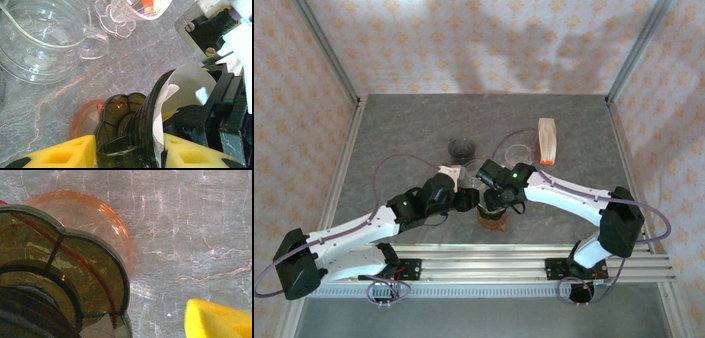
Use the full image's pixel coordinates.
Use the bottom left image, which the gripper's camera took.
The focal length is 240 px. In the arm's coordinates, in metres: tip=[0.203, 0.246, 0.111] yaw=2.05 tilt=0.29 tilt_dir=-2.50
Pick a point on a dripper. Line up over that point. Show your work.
Dripper: pixel (32, 259)
Spot straight below the gripper: (108, 304)
Error right in the image ≈ -0.030 m
Error up in the image ≈ 0.020 m
Image right, in the arm's axes = (cos(yaw), sin(yaw)) = (cos(2.05), sin(2.05)) = (-0.461, 0.887)
Image up, in the arm's axes = (-sin(yaw), cos(yaw)) = (-0.887, -0.461)
Move = error right × image right + error up × image up = -0.030 × (-0.461, 0.887) + 0.020 × (-0.887, -0.461) = (-0.004, -0.036) m
New position = tip + move = (0.203, 0.246) + (-0.004, -0.036) = (0.199, 0.210) m
Length of the move = √((-0.004)² + (-0.036)²) = 0.036 m
Lined up before moving (within 0.02 m)? 0.036 ≥ 0.02, so no
